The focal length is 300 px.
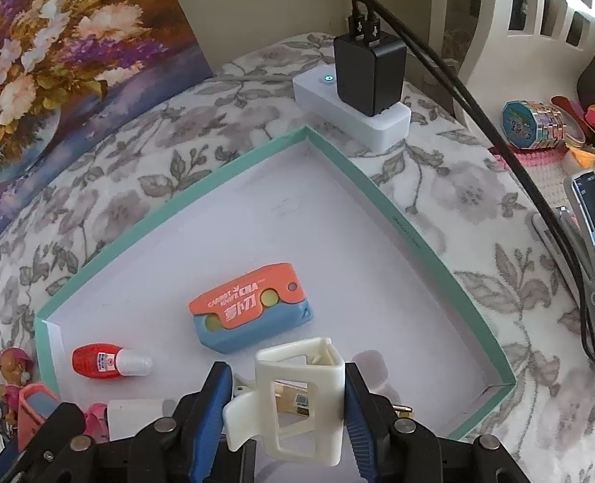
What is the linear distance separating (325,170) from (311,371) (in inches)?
6.67

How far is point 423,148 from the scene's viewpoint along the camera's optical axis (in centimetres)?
24.0

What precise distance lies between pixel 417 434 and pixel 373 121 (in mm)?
223

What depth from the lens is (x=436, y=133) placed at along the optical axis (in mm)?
248

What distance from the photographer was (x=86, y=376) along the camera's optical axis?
164 millimetres

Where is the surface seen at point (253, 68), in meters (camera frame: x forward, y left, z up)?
(0.343, 0.054, 0.235)

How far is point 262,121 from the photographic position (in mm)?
277

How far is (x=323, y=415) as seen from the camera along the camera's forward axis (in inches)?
3.68

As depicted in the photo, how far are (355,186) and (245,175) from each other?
85mm

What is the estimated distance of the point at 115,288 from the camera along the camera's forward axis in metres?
0.210

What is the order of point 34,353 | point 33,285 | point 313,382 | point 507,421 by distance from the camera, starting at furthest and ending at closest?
point 33,285
point 34,353
point 507,421
point 313,382

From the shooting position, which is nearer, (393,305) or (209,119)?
(393,305)

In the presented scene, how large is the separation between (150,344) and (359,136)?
9.32 inches

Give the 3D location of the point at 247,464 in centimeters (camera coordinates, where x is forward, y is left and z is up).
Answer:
(12.4, 2.6, -11.9)

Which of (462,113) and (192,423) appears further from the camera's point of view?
(462,113)

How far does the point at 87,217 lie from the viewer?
0.859 ft

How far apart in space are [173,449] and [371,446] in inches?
2.06

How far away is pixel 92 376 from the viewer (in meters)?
0.162

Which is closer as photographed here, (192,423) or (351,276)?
(192,423)

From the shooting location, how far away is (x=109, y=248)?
7.74 inches

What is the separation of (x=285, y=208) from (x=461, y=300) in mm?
138

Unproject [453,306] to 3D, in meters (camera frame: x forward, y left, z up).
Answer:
(0.160, -0.097, -0.036)

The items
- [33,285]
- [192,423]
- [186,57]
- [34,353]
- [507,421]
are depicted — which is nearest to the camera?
[192,423]
